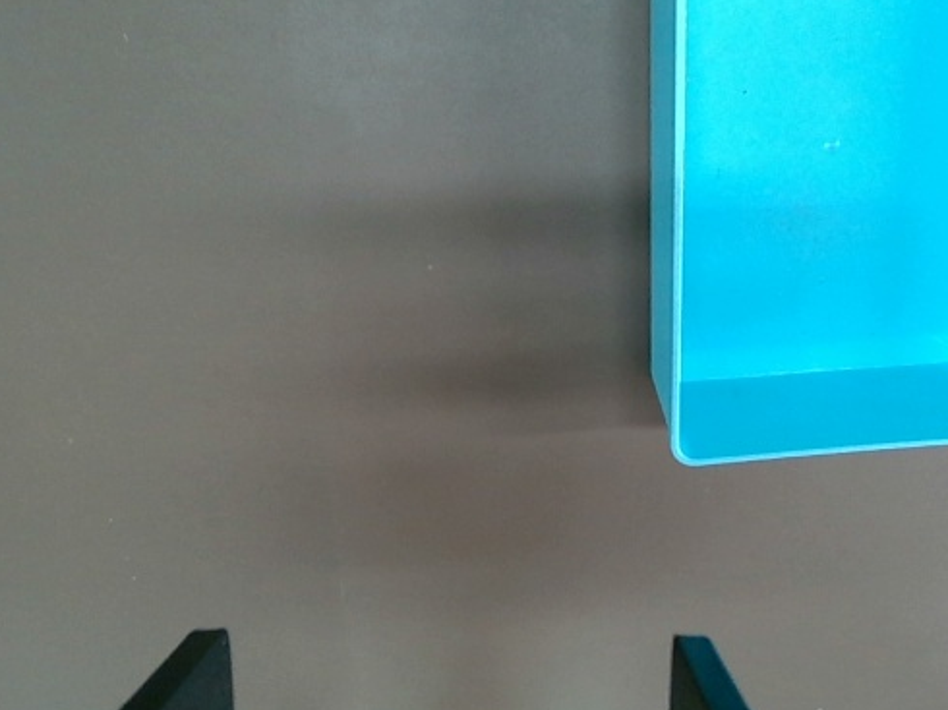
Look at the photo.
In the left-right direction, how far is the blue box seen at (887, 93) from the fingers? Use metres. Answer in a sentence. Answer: Measured left/right from the fingertips, the blue box seen at (887, 93) sits 0.243 m to the right.
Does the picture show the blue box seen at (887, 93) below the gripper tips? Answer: No.
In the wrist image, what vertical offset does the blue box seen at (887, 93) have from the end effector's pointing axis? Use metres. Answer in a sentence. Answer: From the hand camera's perspective, the blue box seen at (887, 93) is offset from the gripper centerline by 0.200 m up.
